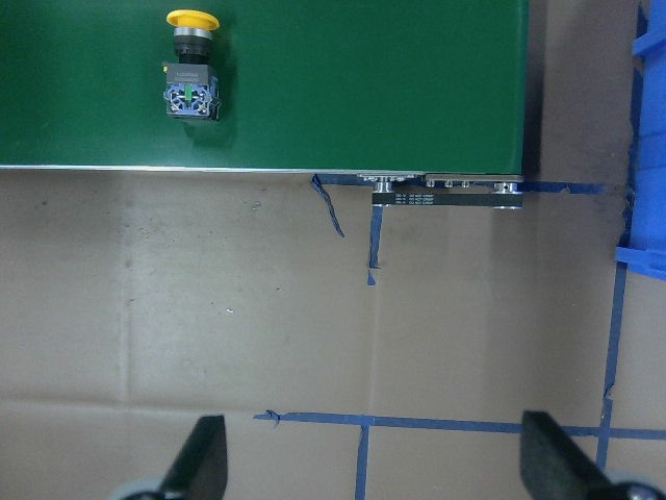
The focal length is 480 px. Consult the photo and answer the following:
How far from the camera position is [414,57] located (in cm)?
38.7

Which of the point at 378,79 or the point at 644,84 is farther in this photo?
the point at 644,84

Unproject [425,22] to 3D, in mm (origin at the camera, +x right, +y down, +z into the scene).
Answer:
(71, -181, 385)

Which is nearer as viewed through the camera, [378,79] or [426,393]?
[378,79]

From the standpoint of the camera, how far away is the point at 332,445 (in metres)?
0.492

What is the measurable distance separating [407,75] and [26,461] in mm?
542

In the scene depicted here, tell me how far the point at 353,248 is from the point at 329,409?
0.542 feet

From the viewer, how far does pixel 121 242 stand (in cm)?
48.0

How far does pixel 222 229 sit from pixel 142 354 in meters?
0.153

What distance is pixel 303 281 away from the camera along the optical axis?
477mm

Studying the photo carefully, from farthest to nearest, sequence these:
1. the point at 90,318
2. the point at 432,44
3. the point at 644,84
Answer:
the point at 90,318, the point at 644,84, the point at 432,44

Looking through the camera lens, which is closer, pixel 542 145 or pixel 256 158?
pixel 256 158

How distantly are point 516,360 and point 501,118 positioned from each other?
237mm

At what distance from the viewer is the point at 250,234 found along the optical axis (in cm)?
47.5

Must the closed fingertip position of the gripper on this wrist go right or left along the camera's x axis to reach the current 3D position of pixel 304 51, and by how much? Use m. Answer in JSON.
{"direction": "left", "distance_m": 0.037}

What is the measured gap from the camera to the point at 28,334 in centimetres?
49.3

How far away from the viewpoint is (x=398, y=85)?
39.0 centimetres

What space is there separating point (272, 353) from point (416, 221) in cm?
19.4

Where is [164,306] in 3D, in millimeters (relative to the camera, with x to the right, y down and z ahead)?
(-171, 57, 485)

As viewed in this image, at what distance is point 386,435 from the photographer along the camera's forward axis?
489 millimetres

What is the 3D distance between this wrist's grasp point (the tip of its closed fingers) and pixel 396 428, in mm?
353

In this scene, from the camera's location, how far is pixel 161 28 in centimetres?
39.4

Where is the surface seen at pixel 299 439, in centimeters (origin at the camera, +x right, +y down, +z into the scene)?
(-3.7, 19.2, 49.3)

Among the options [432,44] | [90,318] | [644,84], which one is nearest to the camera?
[432,44]

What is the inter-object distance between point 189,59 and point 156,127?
6.2cm

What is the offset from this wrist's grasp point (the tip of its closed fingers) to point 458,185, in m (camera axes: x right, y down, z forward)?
(0.090, -0.111, 0.241)

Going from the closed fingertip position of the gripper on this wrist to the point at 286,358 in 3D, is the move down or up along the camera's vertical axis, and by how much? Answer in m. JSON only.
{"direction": "down", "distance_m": 0.051}
